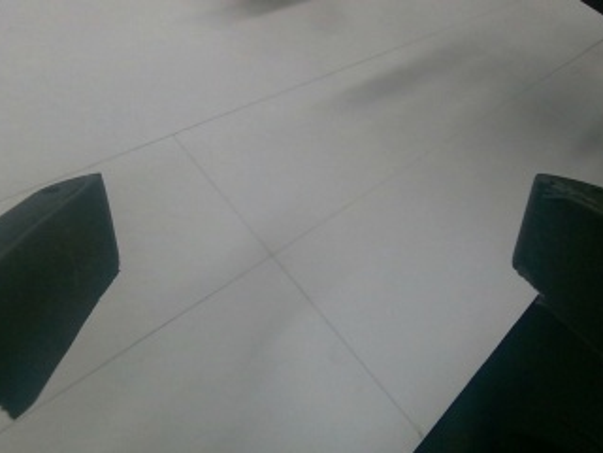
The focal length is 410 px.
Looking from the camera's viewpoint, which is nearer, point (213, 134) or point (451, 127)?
point (213, 134)

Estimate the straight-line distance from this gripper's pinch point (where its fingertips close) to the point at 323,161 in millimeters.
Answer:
151

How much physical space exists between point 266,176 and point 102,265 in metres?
0.162

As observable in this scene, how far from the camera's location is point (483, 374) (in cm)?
20.6

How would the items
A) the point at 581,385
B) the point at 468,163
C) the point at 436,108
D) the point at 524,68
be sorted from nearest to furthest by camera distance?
the point at 581,385 < the point at 468,163 < the point at 436,108 < the point at 524,68

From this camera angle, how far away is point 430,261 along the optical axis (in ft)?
0.775

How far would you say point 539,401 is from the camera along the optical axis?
0.204 metres

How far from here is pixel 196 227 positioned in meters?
0.206

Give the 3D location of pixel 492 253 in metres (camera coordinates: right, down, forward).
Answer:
(0.116, 0.017, 0.252)

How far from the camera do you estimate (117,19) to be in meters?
0.272

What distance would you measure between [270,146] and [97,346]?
145 mm

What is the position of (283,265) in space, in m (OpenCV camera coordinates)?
(-0.009, 0.020, 0.209)

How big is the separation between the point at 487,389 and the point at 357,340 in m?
0.069

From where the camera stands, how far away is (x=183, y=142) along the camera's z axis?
0.232 m

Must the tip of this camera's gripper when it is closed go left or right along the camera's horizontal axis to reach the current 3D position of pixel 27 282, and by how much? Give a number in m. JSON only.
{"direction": "left", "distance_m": 0.044}

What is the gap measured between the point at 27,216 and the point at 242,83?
22.6cm

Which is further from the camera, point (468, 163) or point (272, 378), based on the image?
point (468, 163)

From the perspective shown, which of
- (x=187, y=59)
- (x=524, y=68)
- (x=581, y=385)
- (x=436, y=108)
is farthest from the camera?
(x=524, y=68)

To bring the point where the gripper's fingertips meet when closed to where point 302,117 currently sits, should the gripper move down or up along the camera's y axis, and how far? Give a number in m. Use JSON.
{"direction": "up", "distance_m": 0.067}

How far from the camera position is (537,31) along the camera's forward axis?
43.7 cm

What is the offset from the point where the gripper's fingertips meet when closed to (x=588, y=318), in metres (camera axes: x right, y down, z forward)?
(0.047, 0.020, -0.038)

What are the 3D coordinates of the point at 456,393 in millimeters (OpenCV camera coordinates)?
(75, 80, 199)

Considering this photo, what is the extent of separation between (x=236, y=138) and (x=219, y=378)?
0.138 metres

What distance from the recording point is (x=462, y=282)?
9.24 inches

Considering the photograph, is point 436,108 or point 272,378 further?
point 436,108

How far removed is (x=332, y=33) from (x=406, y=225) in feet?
0.599

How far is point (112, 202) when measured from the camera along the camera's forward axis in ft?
0.657
